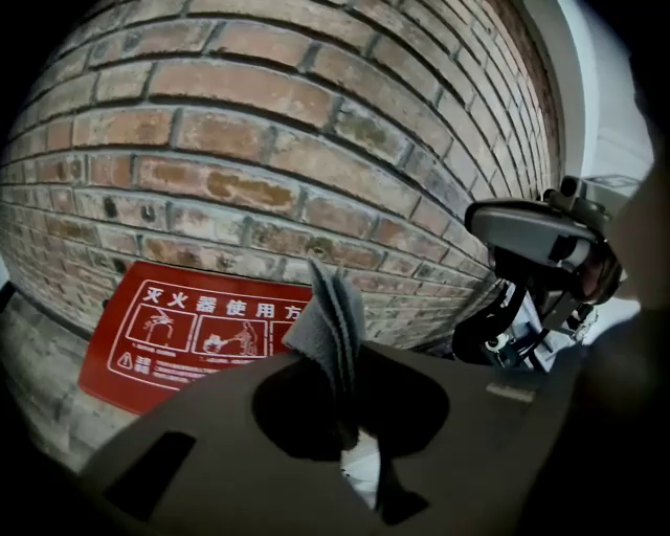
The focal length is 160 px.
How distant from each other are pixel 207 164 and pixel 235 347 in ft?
0.70

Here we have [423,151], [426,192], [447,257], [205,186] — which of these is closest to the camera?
[205,186]

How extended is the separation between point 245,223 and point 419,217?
11.45 inches

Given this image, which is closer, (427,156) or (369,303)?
(427,156)

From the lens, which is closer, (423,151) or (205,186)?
(205,186)

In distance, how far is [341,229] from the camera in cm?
24.5

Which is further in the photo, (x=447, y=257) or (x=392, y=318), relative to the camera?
(x=392, y=318)

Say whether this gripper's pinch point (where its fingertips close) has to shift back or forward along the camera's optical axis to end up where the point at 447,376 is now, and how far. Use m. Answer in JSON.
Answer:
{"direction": "back", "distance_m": 0.068}

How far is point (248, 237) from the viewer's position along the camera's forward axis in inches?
8.21

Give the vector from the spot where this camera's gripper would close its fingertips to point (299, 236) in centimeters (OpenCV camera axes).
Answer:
(-6.5, -9.9, 12.2)

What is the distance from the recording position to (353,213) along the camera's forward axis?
232 mm

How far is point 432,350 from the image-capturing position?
3.339 ft

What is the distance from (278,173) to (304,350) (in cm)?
19.3

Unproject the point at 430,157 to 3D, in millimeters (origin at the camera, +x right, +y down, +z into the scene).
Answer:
(148, -174, 202)

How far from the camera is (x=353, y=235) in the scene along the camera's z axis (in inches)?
10.10

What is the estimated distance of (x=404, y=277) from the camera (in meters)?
0.37

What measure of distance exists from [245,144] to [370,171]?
162 mm

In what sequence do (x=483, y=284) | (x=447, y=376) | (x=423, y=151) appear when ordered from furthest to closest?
(x=483, y=284) > (x=423, y=151) > (x=447, y=376)

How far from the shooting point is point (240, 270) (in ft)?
0.78

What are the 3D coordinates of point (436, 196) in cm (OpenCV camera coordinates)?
(18.1, -12.9, 25.0)

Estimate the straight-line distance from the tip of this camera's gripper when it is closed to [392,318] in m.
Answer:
0.45

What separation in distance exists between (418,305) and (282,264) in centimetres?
46.2

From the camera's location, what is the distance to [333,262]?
28.1 centimetres

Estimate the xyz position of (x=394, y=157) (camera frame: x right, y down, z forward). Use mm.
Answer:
(80, -154, 192)

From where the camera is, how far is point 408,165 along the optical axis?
0.671ft

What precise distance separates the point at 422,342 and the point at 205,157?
120.0 centimetres

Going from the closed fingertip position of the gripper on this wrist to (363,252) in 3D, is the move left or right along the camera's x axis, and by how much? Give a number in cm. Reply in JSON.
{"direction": "right", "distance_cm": 4.0}
